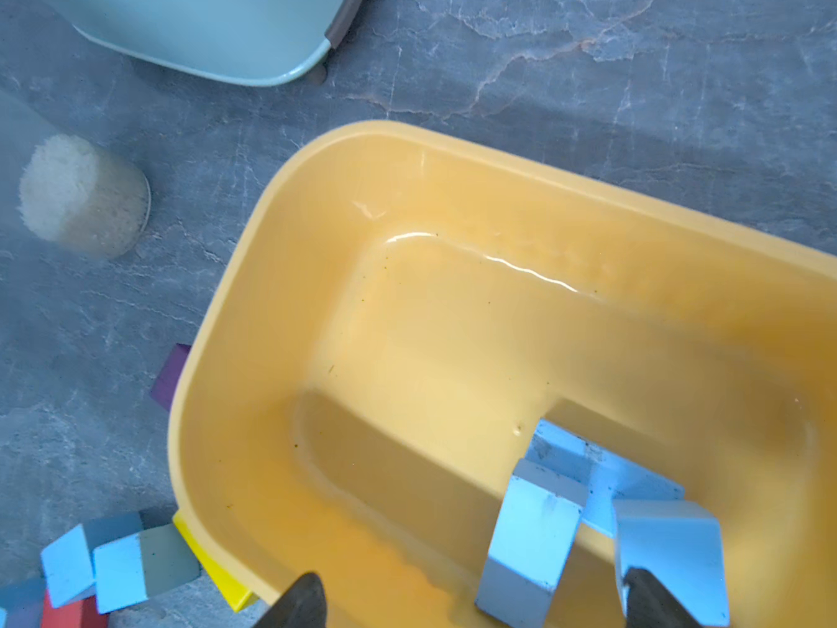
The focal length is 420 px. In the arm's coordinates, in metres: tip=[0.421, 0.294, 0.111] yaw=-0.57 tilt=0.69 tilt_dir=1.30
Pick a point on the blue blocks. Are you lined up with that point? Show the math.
Blue blocks: at (525, 550)
Going straight down, the gripper lands at: (516, 530)
Gap right in the image ≈ 0.003 m
Gap up in the image ≈ -0.007 m
Image right, in the arm's axes = (cos(yaw), sin(yaw)) = (cos(-0.57), sin(-0.57)) = (0.842, -0.540)
Image up, in the arm's axes = (-sin(yaw), cos(yaw)) = (0.540, 0.842)
Move = gap right · image right + gap up · image up = 0.003 · (0.842, -0.540) + (-0.007) · (0.540, 0.842) = (-0.001, -0.008) m
Goal = tip + move = (0.421, 0.294) + (-0.001, -0.008) = (0.420, 0.286) m
Length of the move = √((-0.001)² + (-0.008)²) = 0.008 m
Lined up (within 0.02 m)? 0.008 < 0.02, so yes
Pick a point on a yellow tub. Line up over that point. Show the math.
Yellow tub: at (407, 150)
Going straight down, the gripper lands at: (516, 530)
Gap right in the image ≈ -0.036 m
Gap up in the image ≈ 0.132 m
Image right, in the arm's axes = (cos(yaw), sin(yaw)) = (cos(-0.57), sin(-0.57)) = (0.842, -0.540)
Image up, in the arm's axes = (-sin(yaw), cos(yaw)) = (0.540, 0.842)
Move = gap right · image right + gap up · image up = -0.036 · (0.842, -0.540) + 0.132 · (0.540, 0.842) = (0.041, 0.131) m
Goal = tip + move = (0.421, 0.294) + (0.041, 0.131) = (0.462, 0.425) m
Length of the move = √(0.041² + 0.131²) = 0.137 m
Lined up before moving (within 0.02 m)? 0.137 ≥ 0.02, so no
